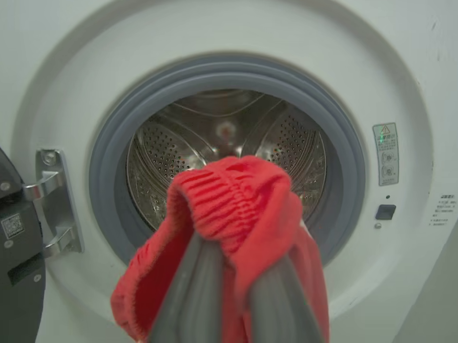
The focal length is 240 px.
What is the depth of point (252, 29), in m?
0.222
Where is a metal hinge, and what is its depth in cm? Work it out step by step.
Location: (48, 193)
Opposite edges: (38, 150), (60, 252)
Size in pixels = sqrt((60 - 38)^2 + (252 - 150)^2) = 104 px
True size: about 12.2 cm
Depth = focal length * true size / size in pixels = 240 * 12.2 / 104 = 28.2 cm
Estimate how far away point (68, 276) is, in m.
0.316
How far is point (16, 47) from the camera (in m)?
0.203
